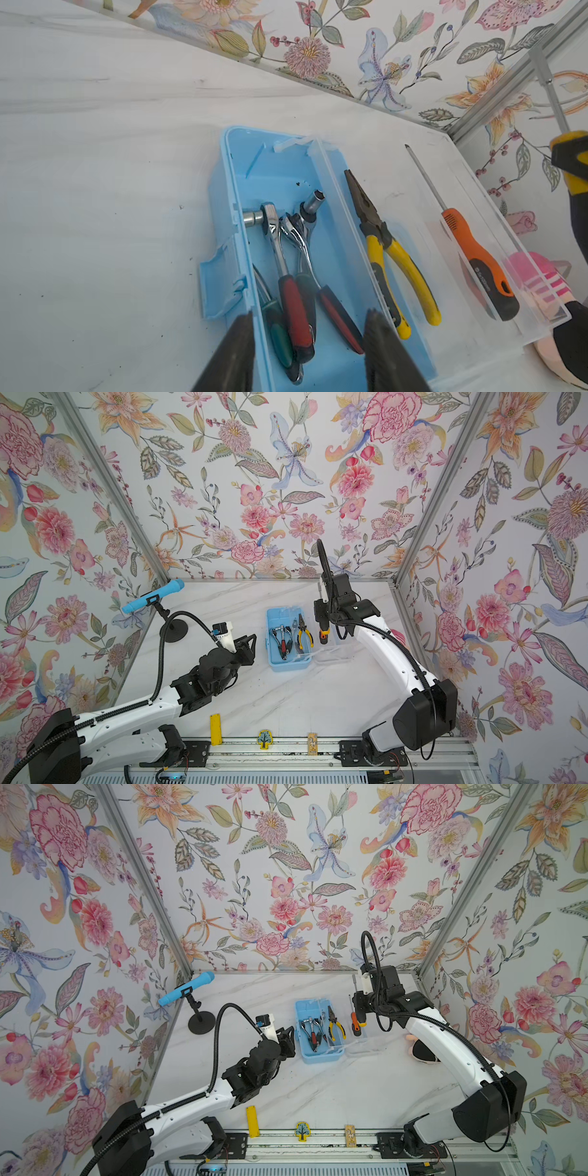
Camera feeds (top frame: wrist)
Would you say the orange screwdriver @ <478, 262> is less than 20 inches from the gripper's fingertips? Return a boolean.
Answer:
true
